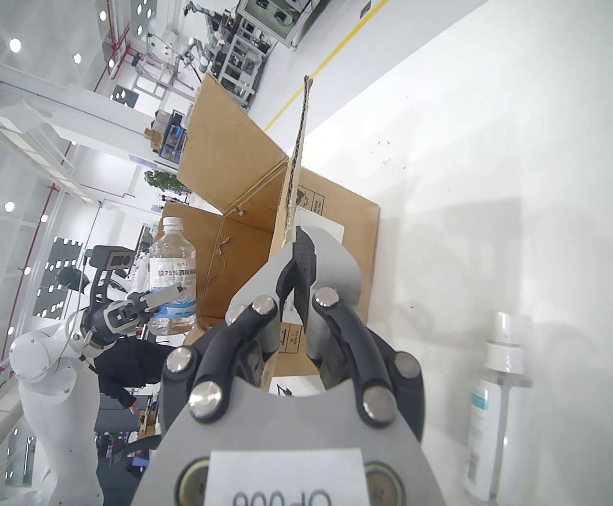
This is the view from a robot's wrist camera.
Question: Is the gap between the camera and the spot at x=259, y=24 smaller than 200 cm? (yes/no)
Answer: no

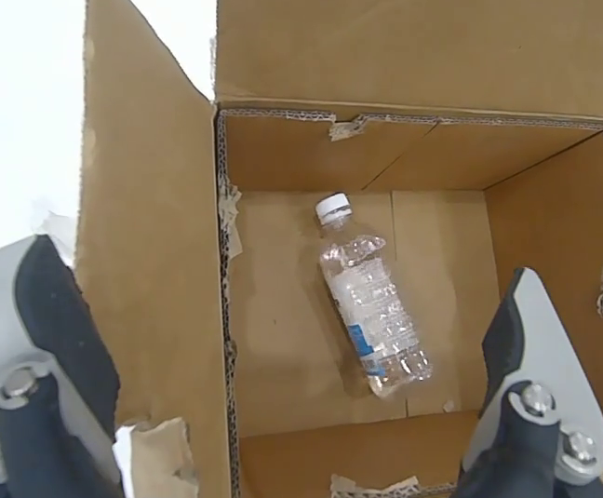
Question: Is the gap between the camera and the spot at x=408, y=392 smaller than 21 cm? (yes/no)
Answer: no

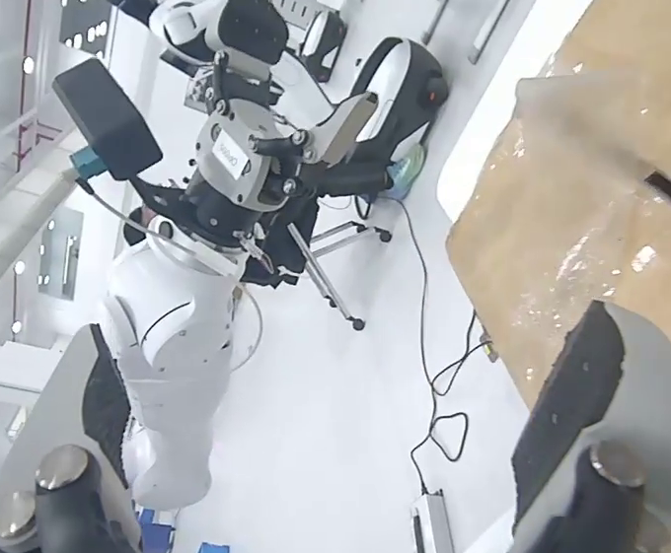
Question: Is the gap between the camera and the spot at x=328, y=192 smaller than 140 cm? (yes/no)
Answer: no

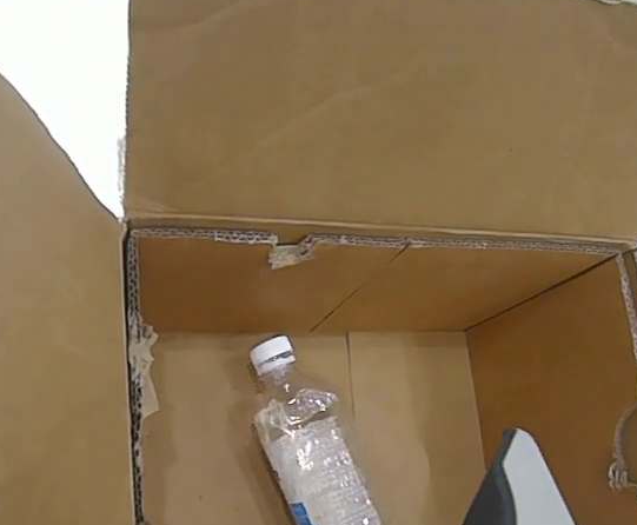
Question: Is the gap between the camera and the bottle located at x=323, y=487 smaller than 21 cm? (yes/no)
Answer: no

